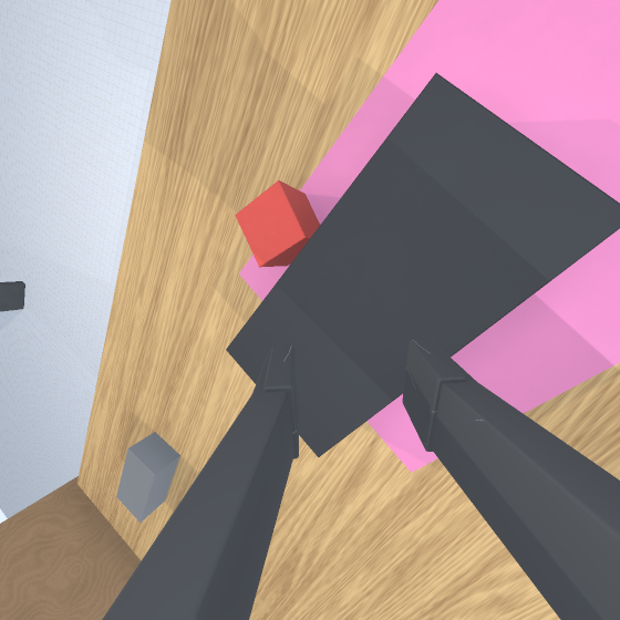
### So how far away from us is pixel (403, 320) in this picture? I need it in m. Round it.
0.15 metres.

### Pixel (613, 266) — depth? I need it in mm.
152 millimetres.

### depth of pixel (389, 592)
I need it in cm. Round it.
25 centimetres.

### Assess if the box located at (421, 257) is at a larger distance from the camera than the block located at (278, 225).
No.

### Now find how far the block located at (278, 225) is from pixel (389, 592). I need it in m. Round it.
0.34 metres.

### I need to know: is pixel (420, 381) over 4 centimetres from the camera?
Yes.

